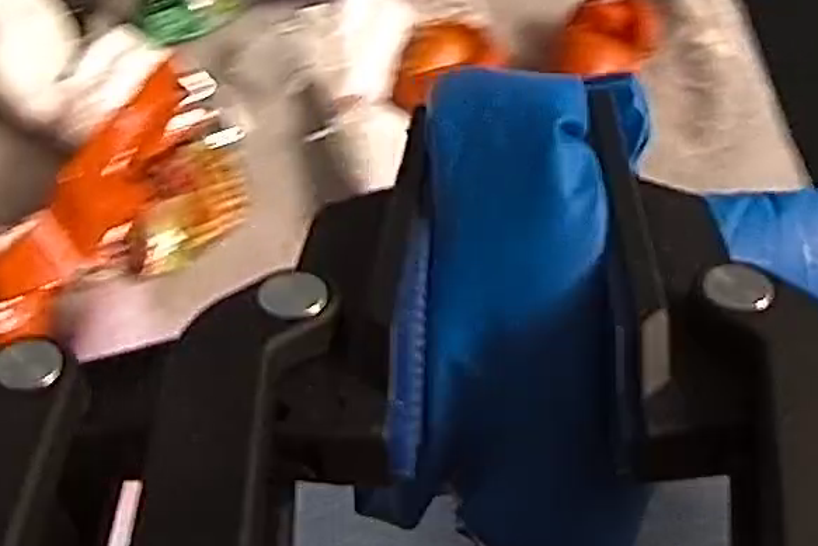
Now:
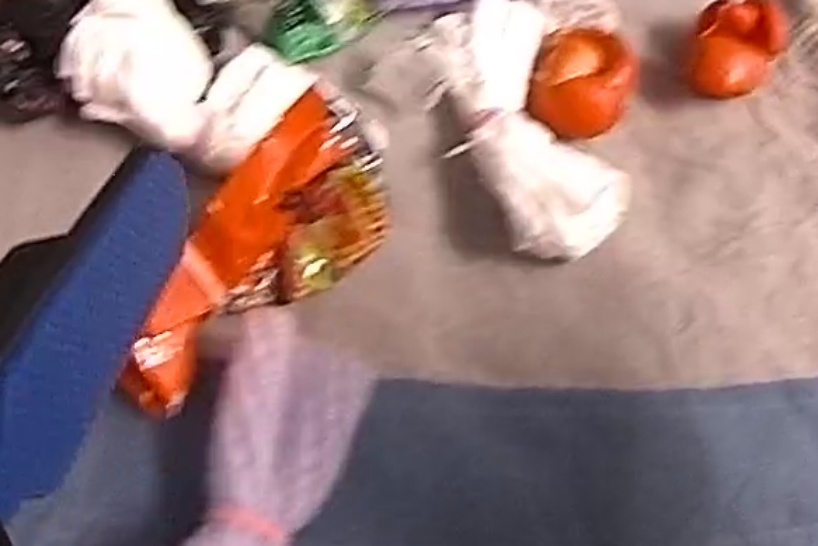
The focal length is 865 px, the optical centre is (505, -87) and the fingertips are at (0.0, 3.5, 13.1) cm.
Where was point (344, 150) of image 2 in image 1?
[195, 126]
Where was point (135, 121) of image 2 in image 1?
out of view
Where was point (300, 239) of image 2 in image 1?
[159, 216]
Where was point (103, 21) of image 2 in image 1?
out of view
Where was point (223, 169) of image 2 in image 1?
[79, 142]
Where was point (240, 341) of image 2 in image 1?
[91, 314]
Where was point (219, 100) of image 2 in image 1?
[83, 78]
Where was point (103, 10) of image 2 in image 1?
out of view
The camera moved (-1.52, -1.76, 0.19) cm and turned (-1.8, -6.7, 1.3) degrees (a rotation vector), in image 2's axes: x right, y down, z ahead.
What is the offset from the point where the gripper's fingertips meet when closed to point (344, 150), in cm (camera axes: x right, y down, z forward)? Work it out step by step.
Same point in image 1: (195, 126)
Lens distortion: too large to triangulate
Estimated depth ≈ 29.6 cm
Right of the camera ≈ -5.7 cm
Down from the camera ≈ 8.4 cm
Offset = (right, down, depth) - fingertips = (-5.7, 8.4, 29.6) - (0.0, 3.5, 13.1) = (-5.7, 4.9, 16.5) cm
Is that point where the fingertips would close? no
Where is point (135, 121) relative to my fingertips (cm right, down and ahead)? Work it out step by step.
Same point in image 1: out of view, so can't triangulate
Estimated depth ≈ 32.6 cm
Right of the camera ≈ -15.2 cm
Down from the camera ≈ 8.6 cm
Offset = (right, down, depth) - fingertips = (-15.2, 8.6, 32.6) - (0.0, 3.5, 13.1) = (-15.2, 5.1, 19.5) cm
Is that point where the fingertips would close? no
